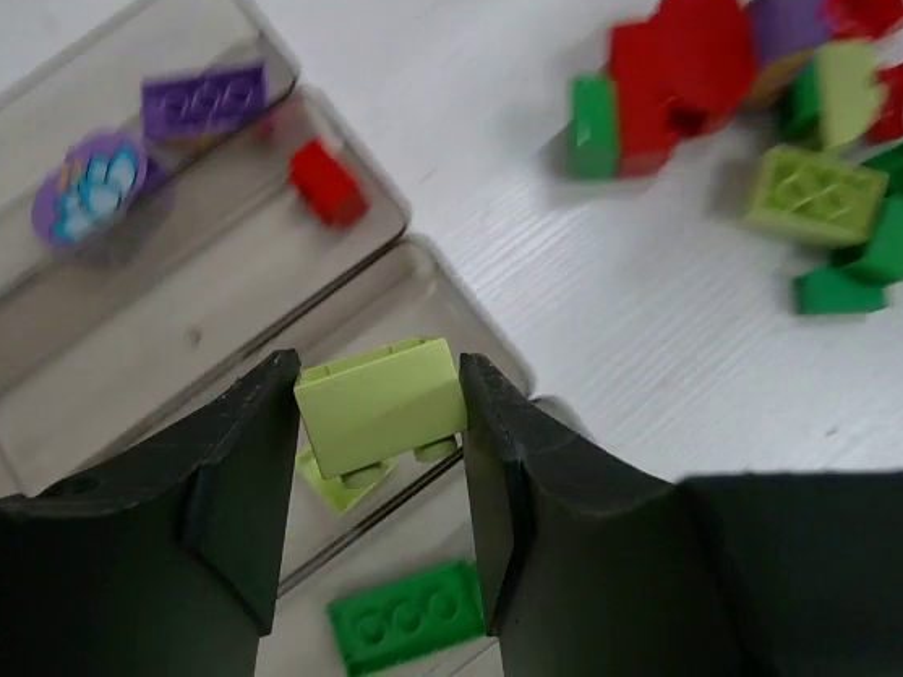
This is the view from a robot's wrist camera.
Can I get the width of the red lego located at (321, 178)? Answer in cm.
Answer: Roughly 2.2 centimetres.
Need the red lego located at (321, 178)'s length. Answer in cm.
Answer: 4.2 centimetres, roughly.
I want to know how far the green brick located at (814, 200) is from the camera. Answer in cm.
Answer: 27.8 centimetres, roughly.
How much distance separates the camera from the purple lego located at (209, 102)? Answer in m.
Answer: I'd estimate 0.310 metres.
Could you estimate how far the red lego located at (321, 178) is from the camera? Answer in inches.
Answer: That's 11.1 inches.
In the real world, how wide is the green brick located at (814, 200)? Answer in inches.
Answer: Roughly 2.0 inches.
